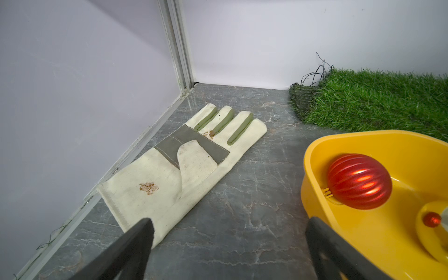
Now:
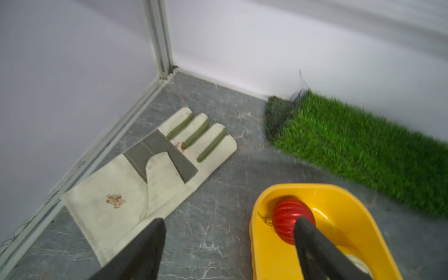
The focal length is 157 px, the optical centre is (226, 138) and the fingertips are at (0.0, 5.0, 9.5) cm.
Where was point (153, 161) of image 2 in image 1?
[183, 148]
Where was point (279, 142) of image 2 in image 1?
[313, 113]
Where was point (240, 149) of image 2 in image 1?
[271, 131]
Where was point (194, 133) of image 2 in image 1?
[221, 122]
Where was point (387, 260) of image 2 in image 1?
out of view
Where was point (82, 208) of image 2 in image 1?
[116, 195]
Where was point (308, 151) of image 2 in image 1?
[350, 115]
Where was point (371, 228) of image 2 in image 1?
out of view
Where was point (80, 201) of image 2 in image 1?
[114, 190]
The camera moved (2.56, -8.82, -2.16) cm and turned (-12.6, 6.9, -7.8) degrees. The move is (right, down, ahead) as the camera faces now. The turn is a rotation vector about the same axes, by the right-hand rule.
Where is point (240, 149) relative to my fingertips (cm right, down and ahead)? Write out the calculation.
Same point in image 1: (271, 131)
Lens distortion: small
Without the rotation = (271, 131) rotated by (12.6, -6.9, 7.8) degrees = (255, 101)
Disparity in y = 101 - 149 = -48 px
Pixels from centre = 101 - 138 = -37 px
Depth = (focal length * move down - pixels from centre * move ahead) / disparity = (157 * (-8.82) - (-37) * (-2.16)) / (-48) = (-1384.74 - 79.92) / (-48) = -1464.66 / (-48) = 30.5 cm
Right of the camera = (x - centre x) * depth / focal length = (240 - 226) * 30.5 / 157 = 2.7 cm
Down from the camera = (y - centre y) * depth / focal length = (149 - 138) * 30.5 / 157 = 2.1 cm
From the fingertips = (right, down, depth) - fingertips = (2.7, 2.1, 30.5) - (0.0, 5.0, 9.5) = (2.7, -2.9, 21.0) cm
If I closed now, would that point be between the fingertips? no
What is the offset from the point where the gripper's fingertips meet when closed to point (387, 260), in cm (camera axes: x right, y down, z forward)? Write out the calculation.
Same point in image 1: out of view, so can't triangulate
Depth by eye: about 19.0 cm
Right of the camera: about 19.6 cm
Down from the camera: about 13.9 cm
From the fingertips = (right, down, depth) - fingertips = (19.6, 13.9, 19.0) - (0.0, 5.0, 9.5) = (19.6, 8.9, 9.5) cm
If I closed now, would that point be between the fingertips? no
